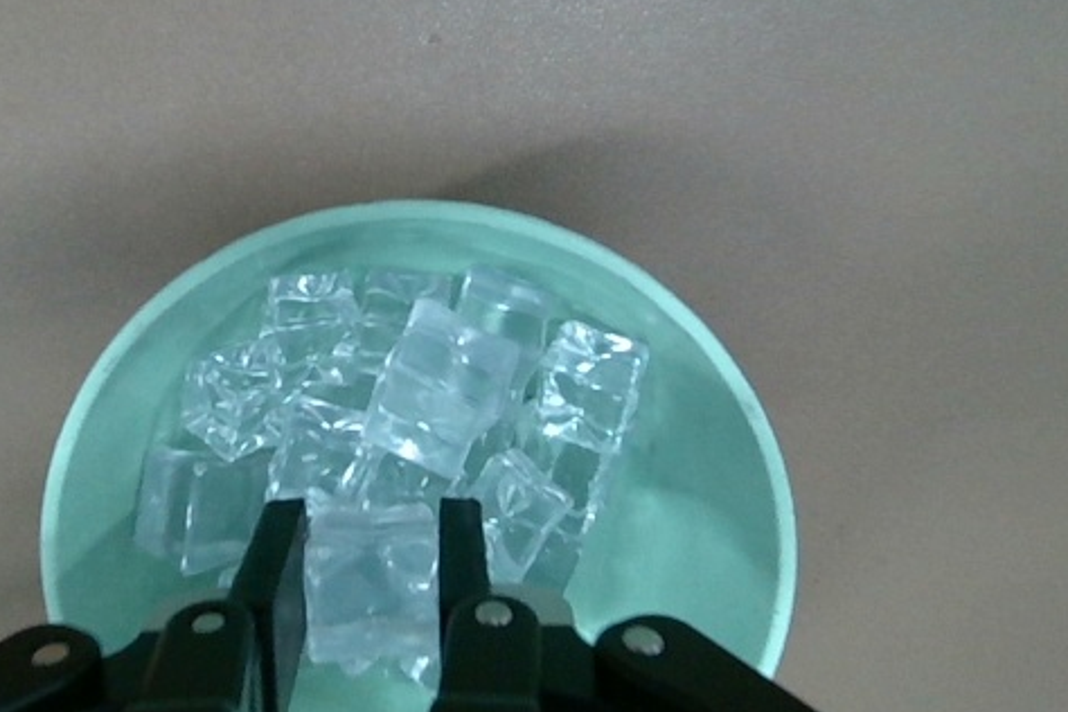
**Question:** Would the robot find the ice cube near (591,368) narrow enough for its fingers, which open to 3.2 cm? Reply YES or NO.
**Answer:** YES

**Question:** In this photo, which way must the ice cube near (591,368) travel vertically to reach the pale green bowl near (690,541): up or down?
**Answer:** down

